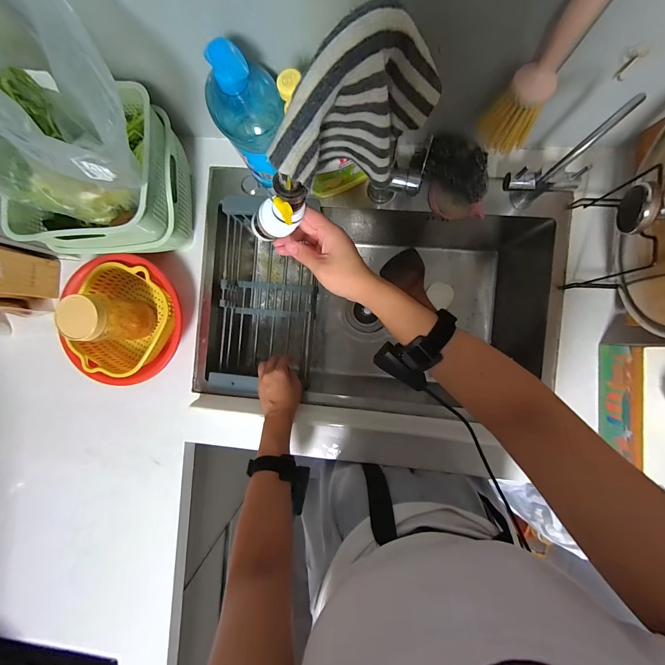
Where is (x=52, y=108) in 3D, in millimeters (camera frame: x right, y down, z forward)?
(-412, -329, 441)

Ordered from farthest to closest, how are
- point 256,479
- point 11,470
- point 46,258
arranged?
point 11,470 > point 46,258 > point 256,479

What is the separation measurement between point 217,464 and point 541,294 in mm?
823

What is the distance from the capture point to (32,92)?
418mm

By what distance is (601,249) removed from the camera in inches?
20.67

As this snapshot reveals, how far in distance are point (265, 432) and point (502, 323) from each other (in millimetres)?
558

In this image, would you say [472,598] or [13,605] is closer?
[472,598]

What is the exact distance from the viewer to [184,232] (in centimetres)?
53.2

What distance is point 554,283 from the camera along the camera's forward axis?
53.6 centimetres

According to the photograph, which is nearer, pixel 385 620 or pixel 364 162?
pixel 385 620

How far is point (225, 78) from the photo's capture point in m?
0.35

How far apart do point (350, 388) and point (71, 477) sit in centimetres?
62.4

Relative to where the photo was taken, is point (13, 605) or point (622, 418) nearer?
point (622, 418)

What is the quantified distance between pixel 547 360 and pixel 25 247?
96.5 centimetres

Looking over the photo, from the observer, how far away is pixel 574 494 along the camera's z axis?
0.26 metres

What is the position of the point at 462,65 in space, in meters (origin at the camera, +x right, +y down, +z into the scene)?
(0.179, -0.367, 0.412)

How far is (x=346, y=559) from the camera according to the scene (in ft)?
1.13

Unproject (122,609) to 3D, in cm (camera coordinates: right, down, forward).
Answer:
(-43.5, 57.4, 62.0)

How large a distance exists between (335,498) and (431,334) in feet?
1.07

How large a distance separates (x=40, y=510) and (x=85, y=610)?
0.745 feet

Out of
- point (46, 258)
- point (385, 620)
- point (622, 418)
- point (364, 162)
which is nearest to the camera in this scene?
point (385, 620)

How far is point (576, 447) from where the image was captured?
271 millimetres

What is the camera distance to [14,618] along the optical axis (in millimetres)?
608
